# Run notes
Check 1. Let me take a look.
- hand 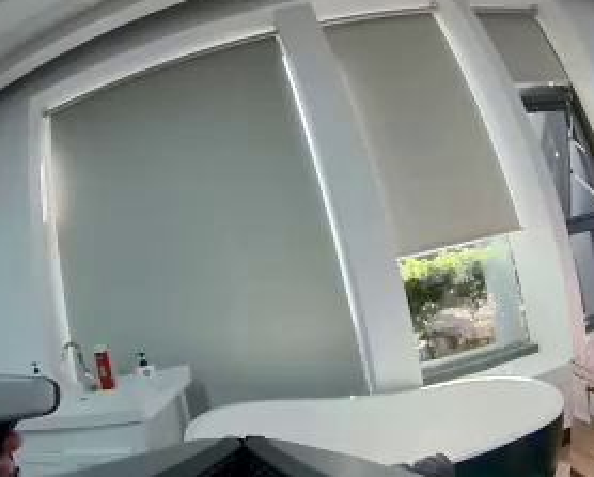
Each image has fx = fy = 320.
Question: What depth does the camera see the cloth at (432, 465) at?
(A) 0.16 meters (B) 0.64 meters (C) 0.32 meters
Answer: B

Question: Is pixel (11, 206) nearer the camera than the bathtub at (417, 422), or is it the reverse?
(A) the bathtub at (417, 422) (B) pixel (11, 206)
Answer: A

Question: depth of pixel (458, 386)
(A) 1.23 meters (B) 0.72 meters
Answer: A

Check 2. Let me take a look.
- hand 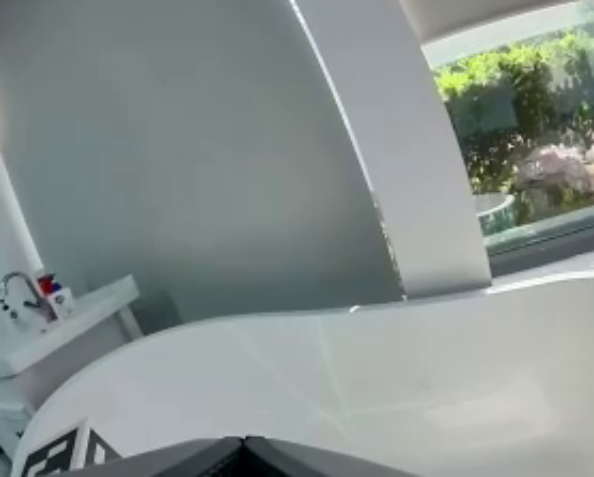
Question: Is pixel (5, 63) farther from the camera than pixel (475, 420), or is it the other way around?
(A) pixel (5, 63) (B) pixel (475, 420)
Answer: A

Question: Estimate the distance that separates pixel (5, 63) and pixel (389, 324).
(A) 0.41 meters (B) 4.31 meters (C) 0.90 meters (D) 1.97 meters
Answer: D

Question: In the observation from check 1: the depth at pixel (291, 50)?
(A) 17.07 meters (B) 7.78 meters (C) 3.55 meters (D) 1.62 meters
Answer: D

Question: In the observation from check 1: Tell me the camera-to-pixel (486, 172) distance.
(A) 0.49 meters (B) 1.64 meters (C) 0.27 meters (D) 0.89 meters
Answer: B

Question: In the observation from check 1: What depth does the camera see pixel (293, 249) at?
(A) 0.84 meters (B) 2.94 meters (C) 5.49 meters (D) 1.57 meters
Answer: D

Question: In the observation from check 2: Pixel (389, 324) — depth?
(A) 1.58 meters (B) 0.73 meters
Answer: B

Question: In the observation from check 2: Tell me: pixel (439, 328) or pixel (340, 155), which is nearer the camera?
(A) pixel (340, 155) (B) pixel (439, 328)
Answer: B

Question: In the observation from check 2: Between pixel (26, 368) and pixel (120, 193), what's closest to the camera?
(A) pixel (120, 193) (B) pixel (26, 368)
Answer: B

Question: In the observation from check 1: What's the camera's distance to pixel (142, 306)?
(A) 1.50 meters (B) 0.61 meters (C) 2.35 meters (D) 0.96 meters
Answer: A

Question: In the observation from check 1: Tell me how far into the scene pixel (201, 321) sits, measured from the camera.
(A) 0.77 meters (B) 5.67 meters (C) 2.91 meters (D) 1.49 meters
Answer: D

